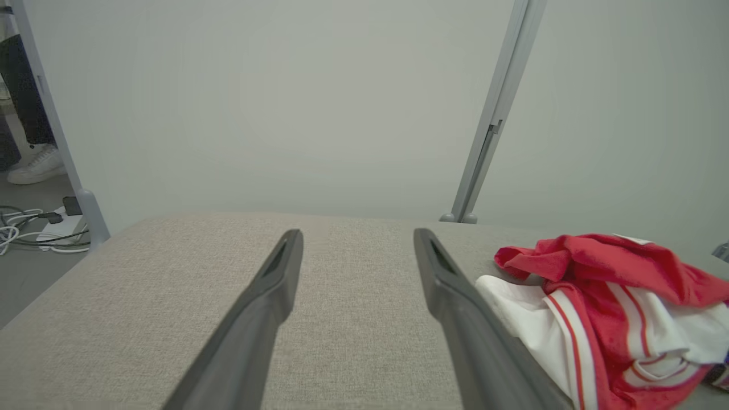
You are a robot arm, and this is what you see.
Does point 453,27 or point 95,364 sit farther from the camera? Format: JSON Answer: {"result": "point 453,27"}
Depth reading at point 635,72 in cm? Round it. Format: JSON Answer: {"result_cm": 62}
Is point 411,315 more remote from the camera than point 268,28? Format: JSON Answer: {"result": false}
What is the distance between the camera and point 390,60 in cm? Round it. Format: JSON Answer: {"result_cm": 59}
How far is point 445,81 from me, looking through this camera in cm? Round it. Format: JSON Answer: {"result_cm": 62}
